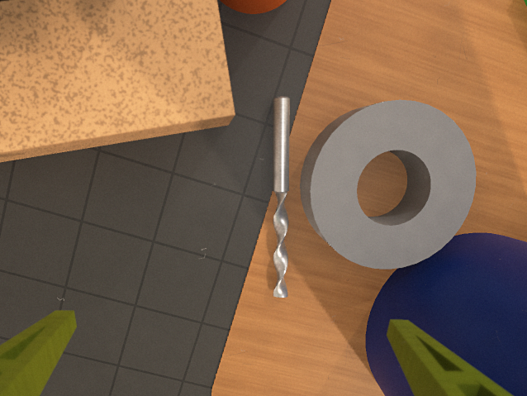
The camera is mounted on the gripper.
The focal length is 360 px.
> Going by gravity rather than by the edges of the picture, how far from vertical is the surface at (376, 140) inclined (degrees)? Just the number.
90
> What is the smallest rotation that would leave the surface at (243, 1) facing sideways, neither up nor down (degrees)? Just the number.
0
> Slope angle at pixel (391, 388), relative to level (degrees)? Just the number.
88
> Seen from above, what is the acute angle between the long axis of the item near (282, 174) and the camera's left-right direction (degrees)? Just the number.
90
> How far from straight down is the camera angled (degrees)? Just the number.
11
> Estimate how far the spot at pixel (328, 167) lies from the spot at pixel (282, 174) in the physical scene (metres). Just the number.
0.021
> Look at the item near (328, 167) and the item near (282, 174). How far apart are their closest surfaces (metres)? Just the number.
0.006
